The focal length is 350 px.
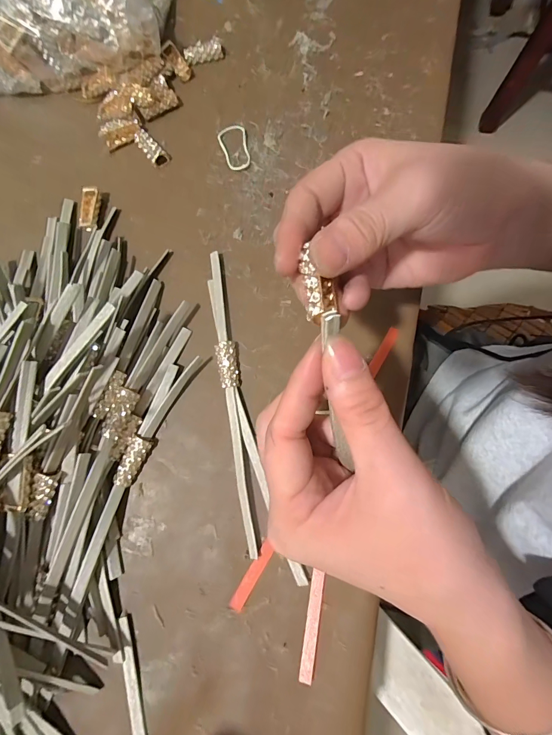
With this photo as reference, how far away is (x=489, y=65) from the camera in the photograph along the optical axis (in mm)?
1259

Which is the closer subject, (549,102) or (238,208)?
(238,208)

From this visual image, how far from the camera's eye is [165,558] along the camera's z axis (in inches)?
9.52

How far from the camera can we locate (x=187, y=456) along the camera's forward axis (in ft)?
0.851

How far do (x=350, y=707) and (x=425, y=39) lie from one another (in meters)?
0.534

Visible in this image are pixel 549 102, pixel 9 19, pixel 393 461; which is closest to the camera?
pixel 393 461

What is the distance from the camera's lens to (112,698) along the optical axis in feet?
0.733

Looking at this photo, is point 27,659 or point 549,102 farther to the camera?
point 549,102

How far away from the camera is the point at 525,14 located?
4.061ft

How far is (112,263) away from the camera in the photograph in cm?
27.0

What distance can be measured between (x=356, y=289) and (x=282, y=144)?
234 mm

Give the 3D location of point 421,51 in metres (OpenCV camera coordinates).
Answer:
(0.132, -0.288, 0.318)

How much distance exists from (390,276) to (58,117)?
0.341 meters

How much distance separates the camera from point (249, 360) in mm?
273

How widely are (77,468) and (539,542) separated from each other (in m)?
0.319

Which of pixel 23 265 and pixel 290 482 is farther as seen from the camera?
pixel 23 265

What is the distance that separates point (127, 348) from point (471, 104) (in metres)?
1.715

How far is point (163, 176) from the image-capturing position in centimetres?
30.8

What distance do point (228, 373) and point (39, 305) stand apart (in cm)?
15.6

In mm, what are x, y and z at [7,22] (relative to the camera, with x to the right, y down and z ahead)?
(-216, -278, 281)

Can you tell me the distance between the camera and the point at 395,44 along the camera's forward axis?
324mm

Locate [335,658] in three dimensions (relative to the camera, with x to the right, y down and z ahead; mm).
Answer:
(39, 190, 228)

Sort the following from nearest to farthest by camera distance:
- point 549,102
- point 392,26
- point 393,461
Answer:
point 393,461 < point 392,26 < point 549,102
